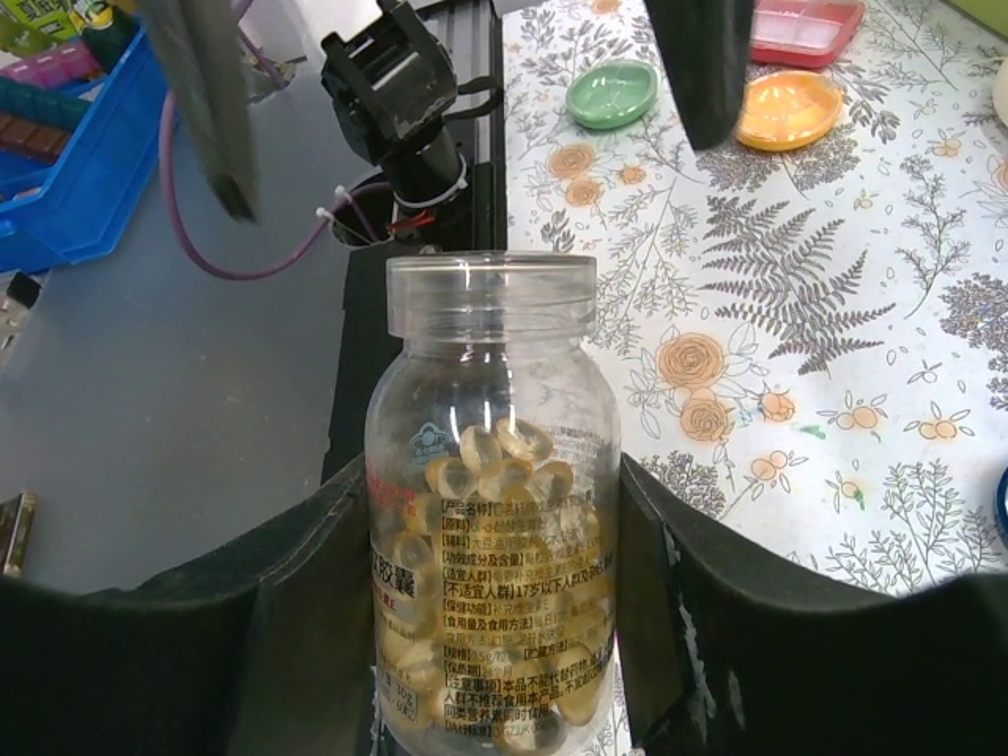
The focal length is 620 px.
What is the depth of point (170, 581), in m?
0.07
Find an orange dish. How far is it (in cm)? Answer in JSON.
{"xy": [793, 106], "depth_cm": 44.1}
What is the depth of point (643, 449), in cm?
35.5
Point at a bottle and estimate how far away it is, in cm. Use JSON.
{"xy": [492, 433], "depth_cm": 10.1}
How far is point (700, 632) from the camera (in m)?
0.08
